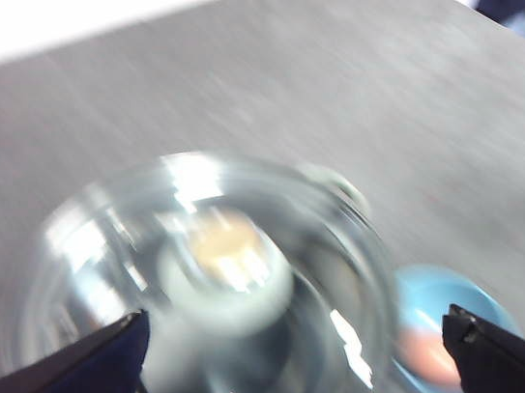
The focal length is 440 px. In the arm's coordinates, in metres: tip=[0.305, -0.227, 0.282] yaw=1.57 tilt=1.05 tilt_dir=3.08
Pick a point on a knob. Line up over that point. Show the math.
Knob: at (225, 260)
Going straight down, the gripper lands: below the picture
Error right in the picture ≈ -0.031 m
Error up in the picture ≈ 0.072 m
Picture right, in the arm's axes = (cos(yaw), sin(yaw)) = (cos(1.57), sin(1.57)) = (0.001, 1.000)
Picture up, in the arm's axes = (-sin(yaw), cos(yaw)) = (-1.000, 0.001)
Move = error right * picture right + error up * picture up = -0.031 * (0.001, 1.000) + 0.072 * (-1.000, 0.001) = (-0.072, -0.031) m
Target = tip + move = (0.305, -0.227) + (-0.072, -0.031) = (0.233, -0.258) m
Distance to move = sqrt((-0.072)^2 + (-0.031)^2) = 0.078 m
Lined up to begin with (within 0.02 m)? 0.078 >= 0.02, so no
